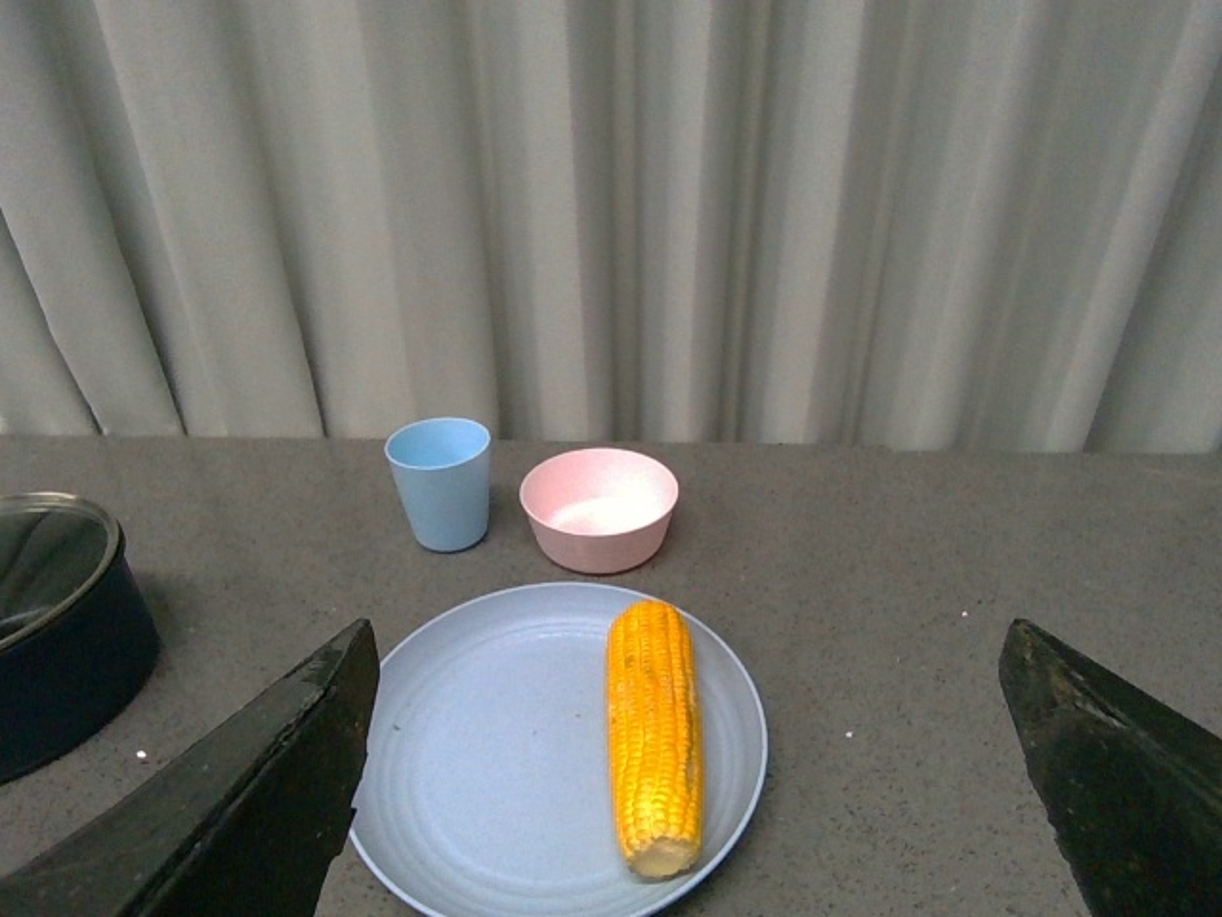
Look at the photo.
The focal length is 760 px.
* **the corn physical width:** 4.8 centimetres
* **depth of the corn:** 37.3 centimetres
